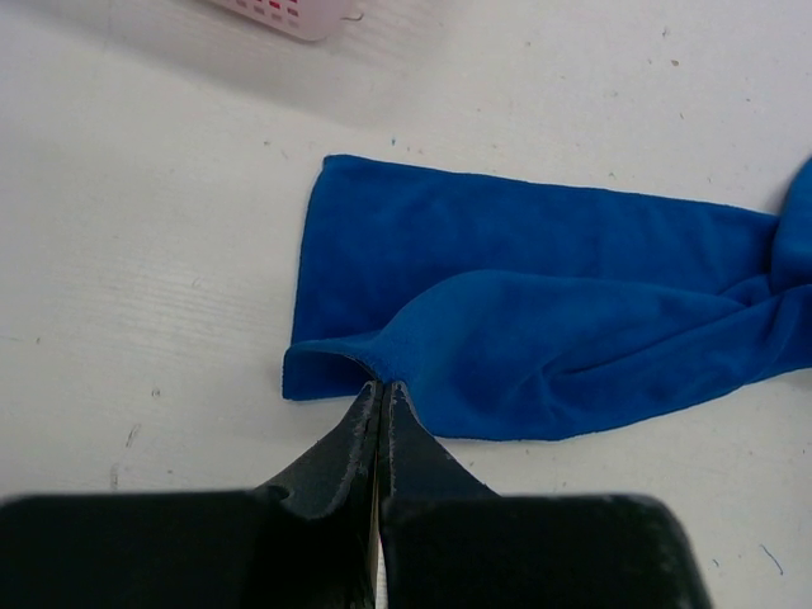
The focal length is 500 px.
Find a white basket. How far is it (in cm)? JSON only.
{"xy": [317, 26], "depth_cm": 29.1}
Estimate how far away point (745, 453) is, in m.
0.331
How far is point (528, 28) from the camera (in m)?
0.358
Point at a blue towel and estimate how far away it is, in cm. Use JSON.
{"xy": [537, 311], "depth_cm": 29.2}
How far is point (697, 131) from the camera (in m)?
0.379
